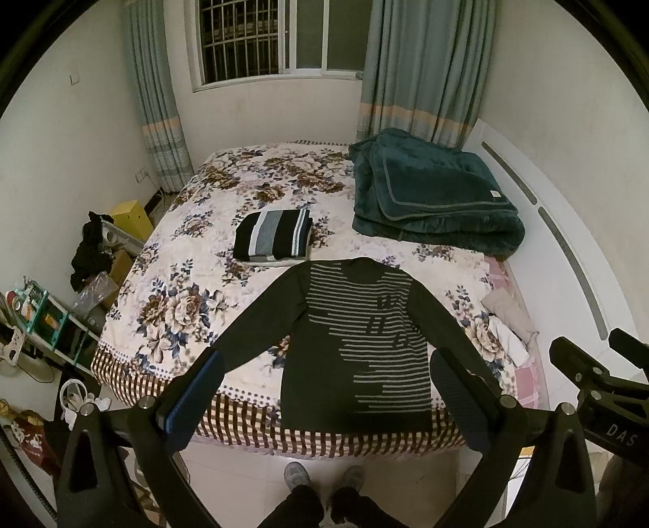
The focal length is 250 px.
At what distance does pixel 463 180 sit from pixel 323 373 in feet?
3.57

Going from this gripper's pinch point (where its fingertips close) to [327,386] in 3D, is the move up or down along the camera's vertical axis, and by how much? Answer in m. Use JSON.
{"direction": "down", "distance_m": 0.290}

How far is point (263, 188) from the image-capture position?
1344mm

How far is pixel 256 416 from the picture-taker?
0.57 metres

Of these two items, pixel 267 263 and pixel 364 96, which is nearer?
pixel 267 263

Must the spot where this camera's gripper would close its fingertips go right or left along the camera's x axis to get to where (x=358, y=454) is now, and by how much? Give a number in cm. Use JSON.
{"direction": "right", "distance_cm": 8.5}

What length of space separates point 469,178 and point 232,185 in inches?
52.51

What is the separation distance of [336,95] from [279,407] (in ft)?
6.87

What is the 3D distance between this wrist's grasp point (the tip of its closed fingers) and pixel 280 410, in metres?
0.59

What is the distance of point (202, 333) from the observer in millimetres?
721

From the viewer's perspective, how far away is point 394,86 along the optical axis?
58.39 inches

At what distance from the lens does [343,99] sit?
65.97 inches

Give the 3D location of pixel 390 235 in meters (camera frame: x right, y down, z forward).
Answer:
(0.261, -0.146, 1.004)

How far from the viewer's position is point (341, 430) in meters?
0.56

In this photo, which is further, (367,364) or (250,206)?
(250,206)

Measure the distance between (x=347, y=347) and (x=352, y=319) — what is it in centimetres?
9.8

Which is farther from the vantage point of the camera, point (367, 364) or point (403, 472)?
point (403, 472)

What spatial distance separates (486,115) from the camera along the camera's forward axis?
1.37 m

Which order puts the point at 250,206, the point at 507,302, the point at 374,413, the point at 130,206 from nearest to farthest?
the point at 374,413 < the point at 507,302 < the point at 250,206 < the point at 130,206

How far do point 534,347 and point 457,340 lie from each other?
364 millimetres

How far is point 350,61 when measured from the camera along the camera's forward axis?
150.8 centimetres

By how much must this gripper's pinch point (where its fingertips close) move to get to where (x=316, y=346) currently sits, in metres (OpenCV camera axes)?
(-0.033, 0.191, 0.593)

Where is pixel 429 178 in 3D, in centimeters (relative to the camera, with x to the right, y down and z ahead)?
(47.7, -43.6, 104.0)

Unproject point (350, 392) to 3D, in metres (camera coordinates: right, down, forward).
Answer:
(0.064, 0.339, 0.638)

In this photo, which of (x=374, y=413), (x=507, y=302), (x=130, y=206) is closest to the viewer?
(x=374, y=413)

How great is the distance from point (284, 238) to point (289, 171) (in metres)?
0.81

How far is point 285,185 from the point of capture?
137.3 cm
